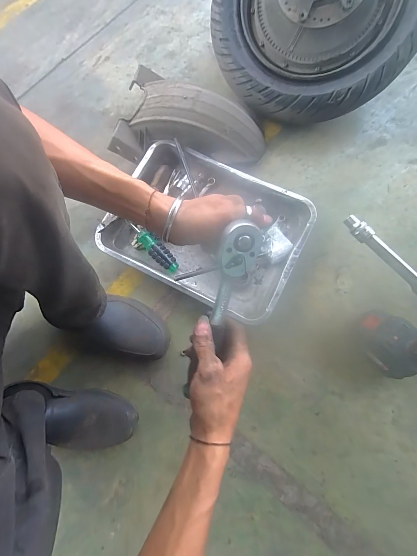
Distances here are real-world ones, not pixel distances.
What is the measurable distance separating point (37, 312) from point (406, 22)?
37.33 inches

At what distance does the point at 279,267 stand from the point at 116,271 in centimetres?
35.0

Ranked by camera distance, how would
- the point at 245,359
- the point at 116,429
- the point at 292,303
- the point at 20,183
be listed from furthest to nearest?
the point at 292,303
the point at 116,429
the point at 245,359
the point at 20,183

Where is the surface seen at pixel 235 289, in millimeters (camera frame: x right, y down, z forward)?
(58, 25, 561)

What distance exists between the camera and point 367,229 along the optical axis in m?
0.345

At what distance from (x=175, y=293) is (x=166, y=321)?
0.063 metres

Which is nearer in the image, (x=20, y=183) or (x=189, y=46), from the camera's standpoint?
(x=20, y=183)

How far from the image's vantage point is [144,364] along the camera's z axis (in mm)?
535

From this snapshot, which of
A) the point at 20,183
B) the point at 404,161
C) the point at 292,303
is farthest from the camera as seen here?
the point at 404,161

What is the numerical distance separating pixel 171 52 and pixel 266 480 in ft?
3.360

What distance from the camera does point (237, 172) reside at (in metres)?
0.584

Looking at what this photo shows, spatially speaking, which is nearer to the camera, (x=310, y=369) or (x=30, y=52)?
(x=310, y=369)

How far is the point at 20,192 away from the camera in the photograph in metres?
0.177

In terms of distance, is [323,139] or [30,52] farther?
[30,52]

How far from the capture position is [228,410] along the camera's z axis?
0.874 ft

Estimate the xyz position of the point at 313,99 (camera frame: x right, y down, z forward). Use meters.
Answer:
(0.225, -0.380, 0.570)

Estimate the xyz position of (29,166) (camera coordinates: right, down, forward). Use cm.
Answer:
(-11.7, -7.3, 17.5)

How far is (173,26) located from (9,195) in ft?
2.839

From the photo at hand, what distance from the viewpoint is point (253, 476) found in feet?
1.587

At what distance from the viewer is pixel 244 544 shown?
18.26 inches

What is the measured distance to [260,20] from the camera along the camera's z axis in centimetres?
58.1

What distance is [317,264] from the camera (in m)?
0.569

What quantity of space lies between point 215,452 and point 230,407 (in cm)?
4.2
